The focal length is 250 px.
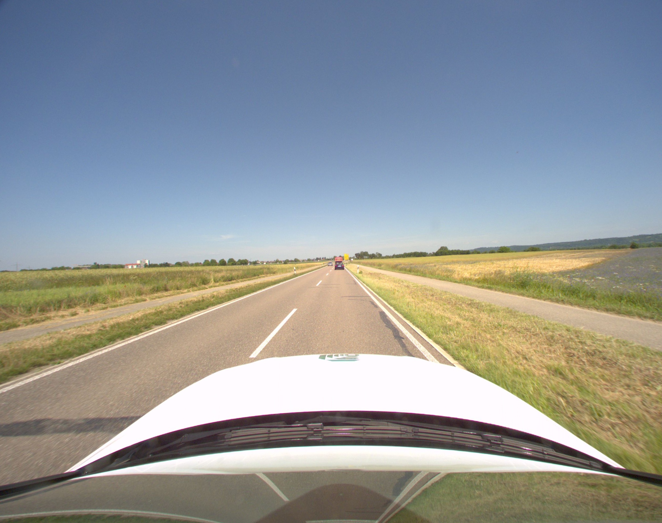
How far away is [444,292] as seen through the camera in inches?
457

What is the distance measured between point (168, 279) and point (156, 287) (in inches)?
163

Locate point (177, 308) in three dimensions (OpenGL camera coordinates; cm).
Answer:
(-515, -156, -806)

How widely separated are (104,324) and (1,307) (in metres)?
6.70

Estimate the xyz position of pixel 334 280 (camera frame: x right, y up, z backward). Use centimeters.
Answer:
(-11, -164, -2033)

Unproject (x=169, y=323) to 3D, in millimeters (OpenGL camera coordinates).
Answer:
(-4337, -1639, -6452)

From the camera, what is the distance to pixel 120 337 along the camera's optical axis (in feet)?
17.4

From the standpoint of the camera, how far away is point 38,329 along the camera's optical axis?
7.43 metres

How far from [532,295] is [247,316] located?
11.3m

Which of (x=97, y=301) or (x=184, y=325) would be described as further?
(x=97, y=301)

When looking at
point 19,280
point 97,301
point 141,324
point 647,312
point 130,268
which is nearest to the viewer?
point 141,324

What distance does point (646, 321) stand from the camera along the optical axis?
20.4ft

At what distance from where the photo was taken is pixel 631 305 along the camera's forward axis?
729cm

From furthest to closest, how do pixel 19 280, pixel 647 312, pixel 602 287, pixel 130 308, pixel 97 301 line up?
pixel 19 280 → pixel 97 301 → pixel 130 308 → pixel 602 287 → pixel 647 312

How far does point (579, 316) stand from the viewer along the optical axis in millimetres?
6761

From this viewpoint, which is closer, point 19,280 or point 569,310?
point 569,310

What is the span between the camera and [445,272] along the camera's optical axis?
70.6ft

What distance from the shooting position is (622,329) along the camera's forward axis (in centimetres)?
552

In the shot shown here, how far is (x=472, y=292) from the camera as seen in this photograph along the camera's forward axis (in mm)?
11759

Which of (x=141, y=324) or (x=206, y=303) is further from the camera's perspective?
(x=206, y=303)

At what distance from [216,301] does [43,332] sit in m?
4.51

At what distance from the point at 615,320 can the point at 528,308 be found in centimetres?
194

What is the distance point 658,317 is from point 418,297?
6.15 metres
